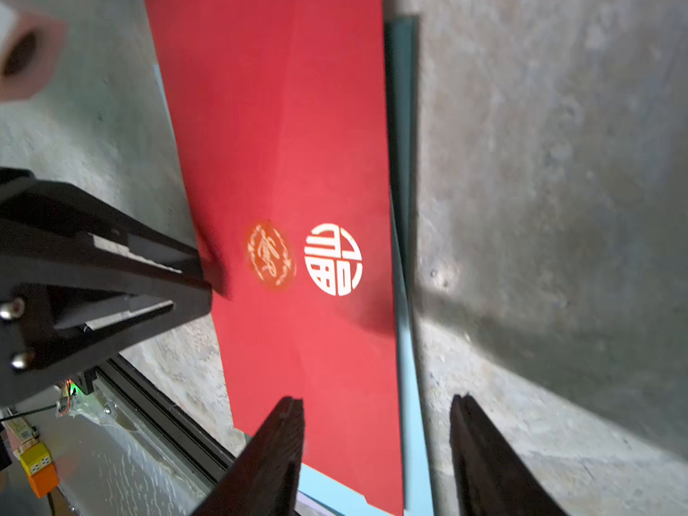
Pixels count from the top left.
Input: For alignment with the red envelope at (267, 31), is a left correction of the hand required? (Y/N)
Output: Y
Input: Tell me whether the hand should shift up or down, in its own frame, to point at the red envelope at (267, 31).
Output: up
